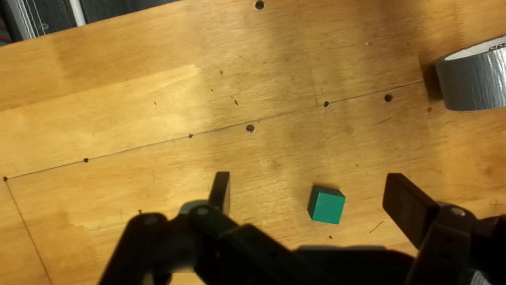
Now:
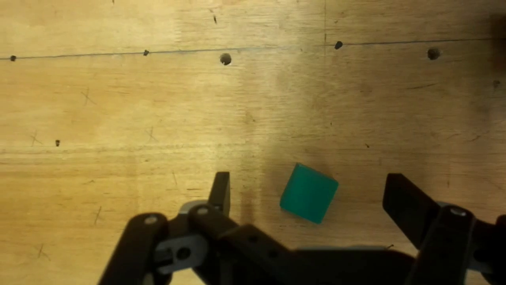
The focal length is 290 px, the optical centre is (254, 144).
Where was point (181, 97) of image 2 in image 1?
[224, 160]
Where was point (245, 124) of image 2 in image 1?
[274, 169]
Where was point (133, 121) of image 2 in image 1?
[194, 184]
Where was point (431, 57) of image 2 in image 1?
[387, 101]
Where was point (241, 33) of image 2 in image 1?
[257, 109]
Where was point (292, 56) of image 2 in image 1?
[296, 118]
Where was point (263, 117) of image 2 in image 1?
[285, 162]
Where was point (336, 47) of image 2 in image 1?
[325, 106]
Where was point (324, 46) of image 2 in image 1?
[316, 106]
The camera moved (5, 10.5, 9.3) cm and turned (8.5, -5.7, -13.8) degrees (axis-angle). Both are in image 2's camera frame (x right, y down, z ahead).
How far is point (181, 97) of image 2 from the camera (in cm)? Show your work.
In image 1: (224, 160)
Lens distortion: small
Corrected for the turn = (224, 160) rotated by (-8.5, 5.7, 13.8) degrees = (244, 199)
Shift in y = 199 - 97 = 102 px
Pixels from centre = 199 - 144 = 55 px
Depth = (focal length * move down - pixels from centre * move ahead) / shift = (290 * 10.5 - 55 * 9.3) / 102 = (3045 - 511.5) / 102 = 2533.5 / 102 = 24.8 cm
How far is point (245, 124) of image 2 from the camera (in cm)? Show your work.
In image 1: (274, 169)
Lens distortion: small
Corrected for the turn = (274, 169) rotated by (-8.5, 5.7, 13.8) degrees = (292, 221)
Shift in y = 221 - 124 = 97 px
Pixels from centre = 221 - 144 = 77 px
Depth = (focal length * move down - pixels from centre * move ahead) / shift = (290 * 10.5 - 77 * 9.3) / 97 = (3045 - 716.1) / 97 = 2328.9 / 97 = 24.0 cm
